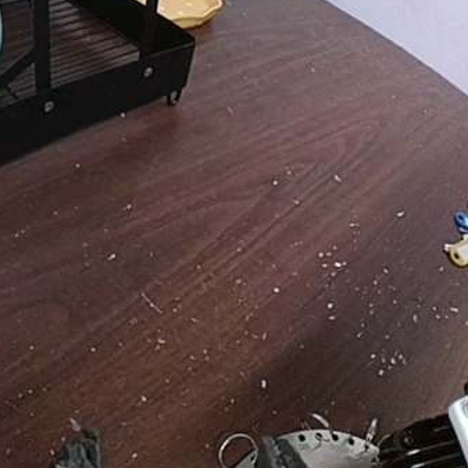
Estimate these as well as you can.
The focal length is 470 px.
Q: How far are the tips of the gripper jaws from the yellow-tagged key?
A: 39.3 centimeters
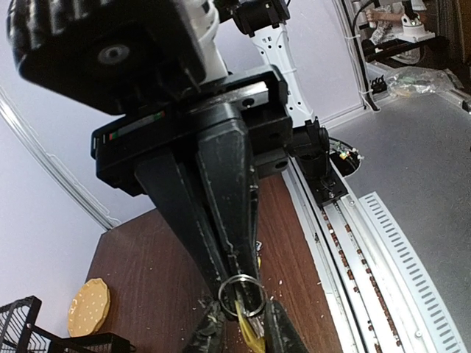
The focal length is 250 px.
Q: How far are the tips of the gripper jaws from the yellow-tagged key?
A: 1.5 centimeters
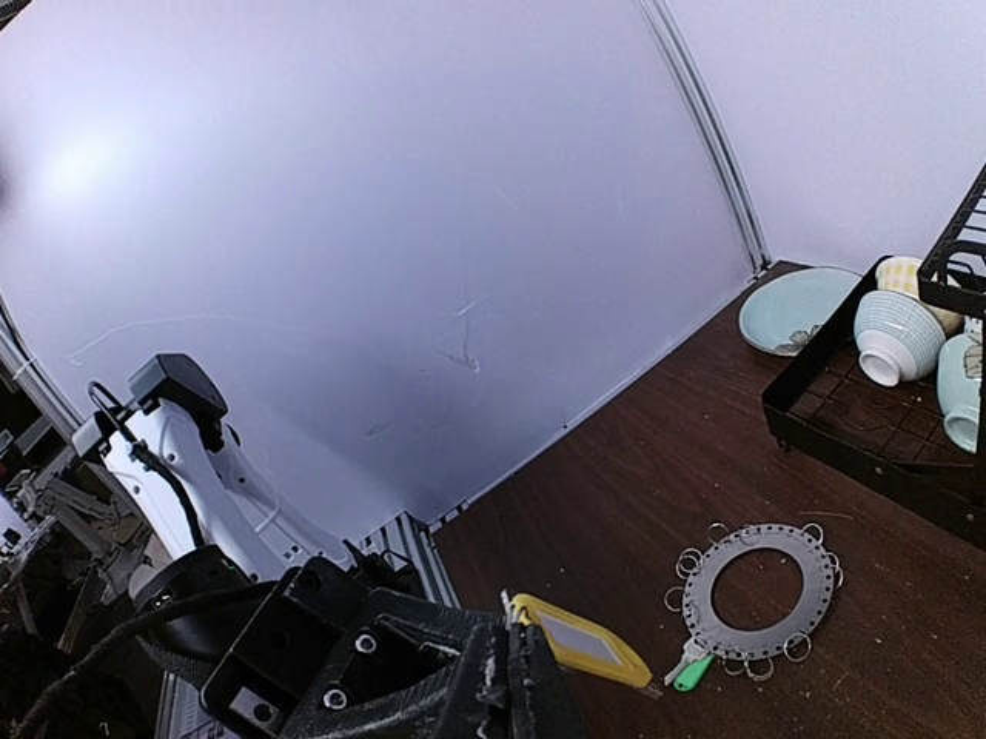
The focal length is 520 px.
Q: How far are the tips of the gripper jaws from the green-tagged key?
A: 37.1 centimeters
